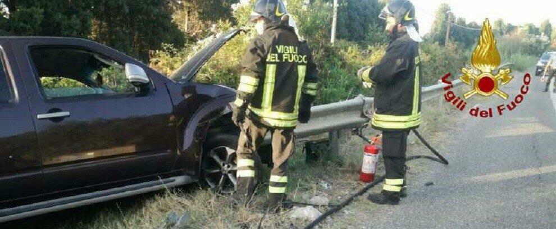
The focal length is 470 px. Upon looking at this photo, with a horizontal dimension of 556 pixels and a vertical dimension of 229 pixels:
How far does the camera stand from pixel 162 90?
4.01 m

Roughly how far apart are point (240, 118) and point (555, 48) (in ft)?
279

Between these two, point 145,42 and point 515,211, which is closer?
point 515,211

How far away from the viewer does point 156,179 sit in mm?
4020

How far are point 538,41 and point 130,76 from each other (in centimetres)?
6348

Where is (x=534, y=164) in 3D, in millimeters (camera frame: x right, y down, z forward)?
(3165, 619, 5836)

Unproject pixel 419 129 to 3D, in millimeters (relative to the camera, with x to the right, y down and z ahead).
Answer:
(2303, 242, 7695)

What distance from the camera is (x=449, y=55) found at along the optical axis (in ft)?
72.1

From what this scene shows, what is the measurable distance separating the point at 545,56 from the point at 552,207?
32.6 m

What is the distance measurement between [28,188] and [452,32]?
50.2 meters

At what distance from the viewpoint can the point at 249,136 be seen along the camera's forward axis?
12.9 ft

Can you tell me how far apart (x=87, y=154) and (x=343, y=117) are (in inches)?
115

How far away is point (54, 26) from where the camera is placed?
10.7m

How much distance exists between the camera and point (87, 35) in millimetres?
11781

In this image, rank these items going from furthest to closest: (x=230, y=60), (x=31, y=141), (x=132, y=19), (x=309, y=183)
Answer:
(x=132, y=19)
(x=230, y=60)
(x=309, y=183)
(x=31, y=141)

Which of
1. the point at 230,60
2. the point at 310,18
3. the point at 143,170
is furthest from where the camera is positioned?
the point at 310,18

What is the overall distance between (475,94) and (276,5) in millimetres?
12163

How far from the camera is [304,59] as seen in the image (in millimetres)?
3893

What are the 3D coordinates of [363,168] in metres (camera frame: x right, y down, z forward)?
(0.89, 0.56, 4.92)

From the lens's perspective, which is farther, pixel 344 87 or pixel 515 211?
pixel 344 87

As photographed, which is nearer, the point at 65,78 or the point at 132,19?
the point at 65,78

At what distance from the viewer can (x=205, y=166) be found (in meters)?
4.41

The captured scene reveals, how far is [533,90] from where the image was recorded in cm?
1791
